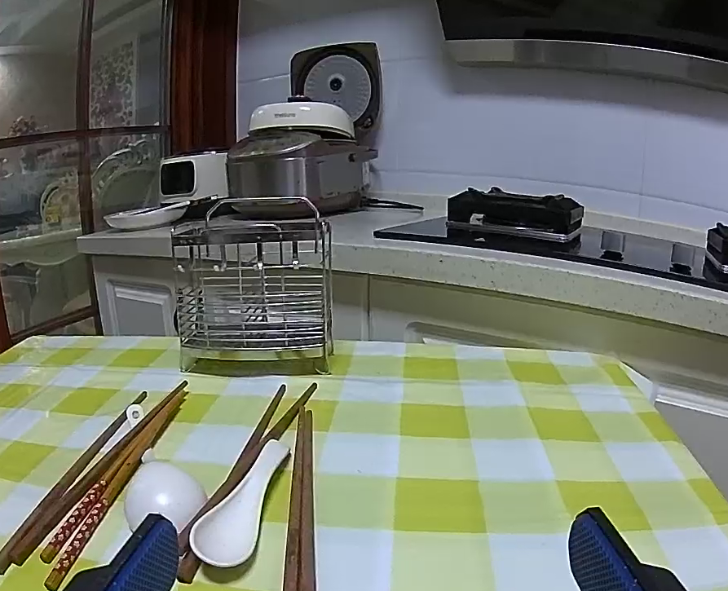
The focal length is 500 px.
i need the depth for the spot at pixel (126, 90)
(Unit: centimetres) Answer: approx. 129.7 centimetres
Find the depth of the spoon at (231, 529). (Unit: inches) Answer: approx. 10.2 inches
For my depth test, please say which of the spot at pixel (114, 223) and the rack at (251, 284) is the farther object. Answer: the spot at pixel (114, 223)
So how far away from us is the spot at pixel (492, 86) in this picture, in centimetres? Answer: approx. 111.9 centimetres
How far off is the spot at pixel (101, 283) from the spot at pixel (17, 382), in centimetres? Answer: approx. 67.5 centimetres
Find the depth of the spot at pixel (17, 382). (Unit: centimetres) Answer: approx. 48.7 centimetres
